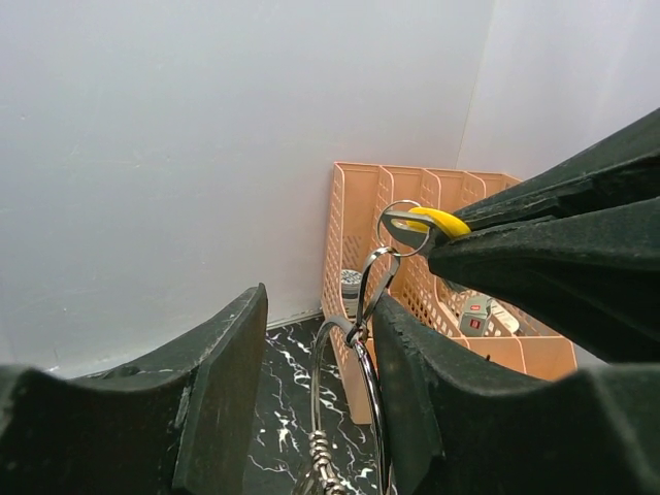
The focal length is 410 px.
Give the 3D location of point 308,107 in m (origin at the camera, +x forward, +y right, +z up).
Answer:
(0.637, -0.021, 0.225)

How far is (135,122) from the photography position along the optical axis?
1.693 feet

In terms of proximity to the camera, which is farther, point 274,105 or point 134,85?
point 274,105

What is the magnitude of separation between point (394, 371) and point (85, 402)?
0.075 metres

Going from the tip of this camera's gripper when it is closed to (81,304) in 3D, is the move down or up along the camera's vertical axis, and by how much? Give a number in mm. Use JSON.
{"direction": "down", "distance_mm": 56}

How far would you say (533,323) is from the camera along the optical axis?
2.152 feet

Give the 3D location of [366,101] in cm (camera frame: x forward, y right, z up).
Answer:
(68.5, 7.5, 25.3)

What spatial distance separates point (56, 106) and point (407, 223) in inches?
19.72

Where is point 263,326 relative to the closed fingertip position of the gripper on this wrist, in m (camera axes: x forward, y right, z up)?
(-0.003, -0.019, -0.008)

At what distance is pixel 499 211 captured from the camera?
0.109 metres

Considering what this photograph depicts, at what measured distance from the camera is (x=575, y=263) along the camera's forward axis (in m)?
0.087

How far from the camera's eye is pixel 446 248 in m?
0.122

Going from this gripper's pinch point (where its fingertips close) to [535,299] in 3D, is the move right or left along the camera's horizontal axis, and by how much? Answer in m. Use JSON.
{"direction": "right", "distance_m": 0.062}

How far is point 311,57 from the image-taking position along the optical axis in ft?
2.000

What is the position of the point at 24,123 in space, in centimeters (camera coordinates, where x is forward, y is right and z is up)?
(45.4, -33.9, 14.5)

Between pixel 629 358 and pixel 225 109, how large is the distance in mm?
566

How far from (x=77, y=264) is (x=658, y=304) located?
596mm

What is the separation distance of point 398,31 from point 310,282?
0.457m

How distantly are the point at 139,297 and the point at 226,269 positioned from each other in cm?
13.6

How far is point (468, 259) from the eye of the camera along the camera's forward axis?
11.5 cm

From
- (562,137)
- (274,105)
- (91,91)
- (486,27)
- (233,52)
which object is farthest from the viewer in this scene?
(486,27)

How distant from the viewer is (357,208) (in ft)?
2.391

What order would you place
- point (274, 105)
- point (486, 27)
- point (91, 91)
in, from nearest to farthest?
point (91, 91) → point (274, 105) → point (486, 27)

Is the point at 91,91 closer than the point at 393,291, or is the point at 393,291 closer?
the point at 91,91

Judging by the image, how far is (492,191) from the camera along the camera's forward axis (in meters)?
0.744

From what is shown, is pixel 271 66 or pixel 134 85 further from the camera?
pixel 271 66

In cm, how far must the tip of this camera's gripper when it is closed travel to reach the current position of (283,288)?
58.8
